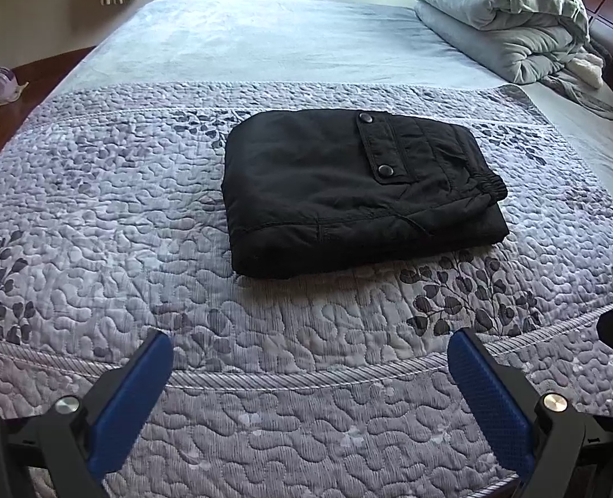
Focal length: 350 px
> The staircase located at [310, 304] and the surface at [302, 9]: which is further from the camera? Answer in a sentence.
I can't spot any staircase.
> Point to the quilted lilac bedspread.
[115, 233]
